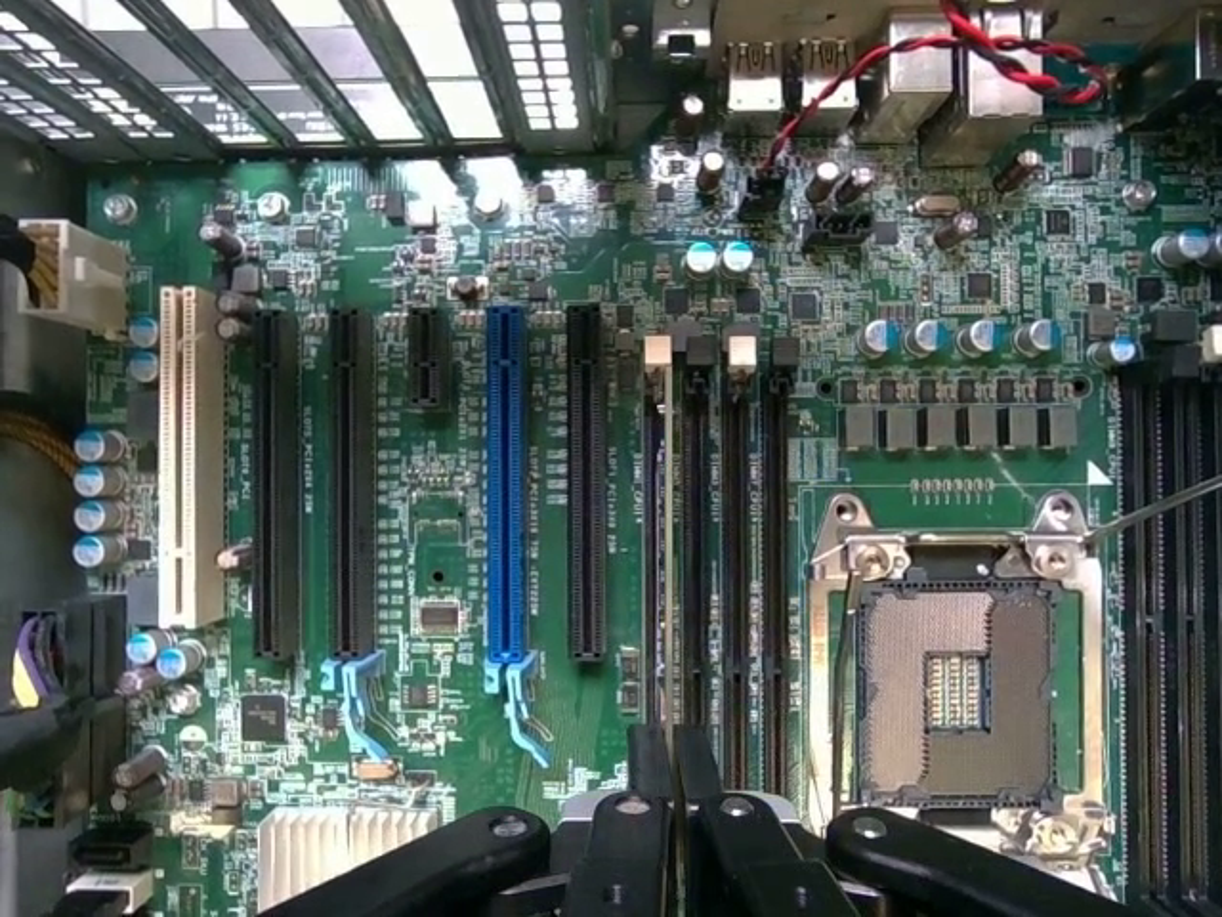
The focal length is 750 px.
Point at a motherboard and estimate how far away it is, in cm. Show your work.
Pixel: (520, 459)
Opposite edges: (88, 531), (1118, 505)
Size in the image = √((1118 - 88)² + (531 - 505)²) = 1030 px
Actual size ≈ 26.9 cm
Depth = focal length · actual size / size in the image = 750 · 26.9 / 1030 = 19.6 cm
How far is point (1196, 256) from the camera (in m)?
0.189
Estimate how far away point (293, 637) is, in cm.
19.7
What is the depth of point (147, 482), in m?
0.201
